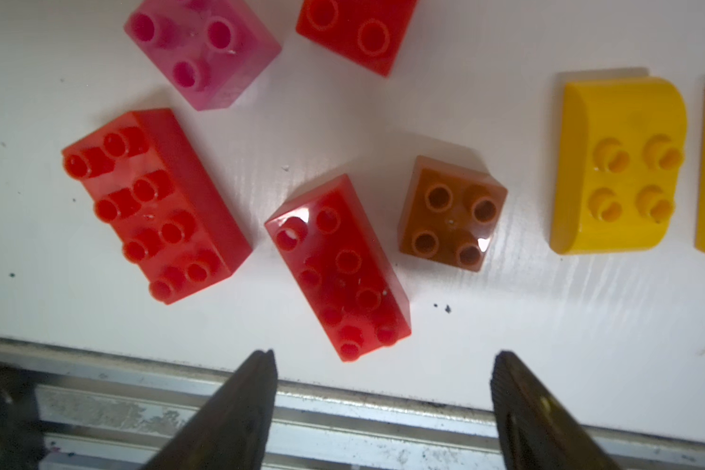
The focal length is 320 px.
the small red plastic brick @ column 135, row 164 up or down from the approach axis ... up
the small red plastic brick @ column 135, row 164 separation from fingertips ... 11 centimeters
